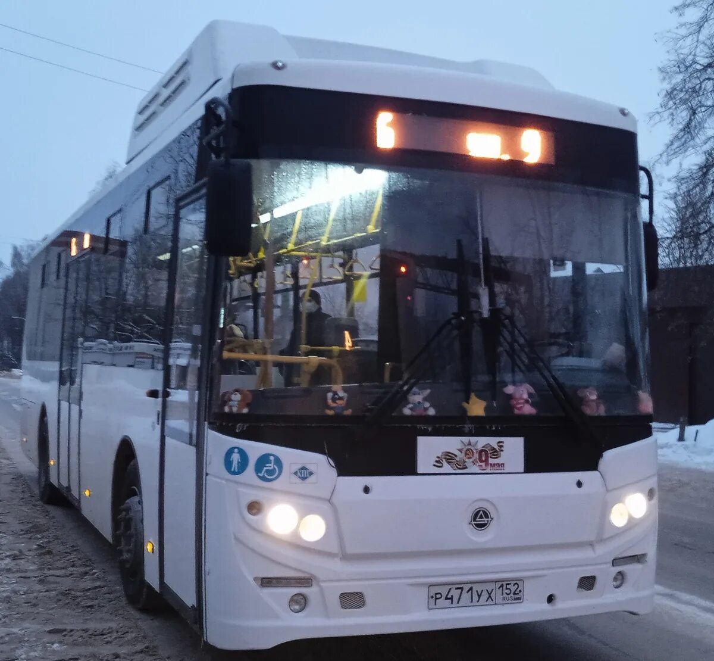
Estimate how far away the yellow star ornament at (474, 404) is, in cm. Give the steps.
Endpoints: (462, 404), (486, 404)
True size ~ 12.4 cm
Size in the image = 486 - 462 = 24 px
Focal length ~ 930 px
Distance from the camera = focal length * true size / size in the image = 930 * 12.4 / 24 = 480.5 cm
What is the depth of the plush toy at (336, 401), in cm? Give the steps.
Endpoints: (338, 385), (338, 415)
True size ~ 14.5 cm
Size in the image = 415 - 385 = 30 px
Distance from the camera = focal length * true size / size in the image = 930 * 14.5 / 30 = 449.5 cm
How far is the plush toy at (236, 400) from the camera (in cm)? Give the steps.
Endpoints: (221, 400), (251, 400)
True size ~ 14.6 cm
Size in the image = 251 - 221 = 30 px
Distance from the camera = focal length * true size / size in the image = 930 * 14.6 / 30 = 452.6 cm
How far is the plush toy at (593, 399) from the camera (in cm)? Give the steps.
Endpoints: (588, 387), (595, 416)
True size ~ 15.4 cm
Size in the image = sqrt((595 - 588)**2 + (416 - 387)**2) = 30 px
Distance from the camera = focal length * true size / size in the image = 930 * 15.4 / 30 = 477.4 cm
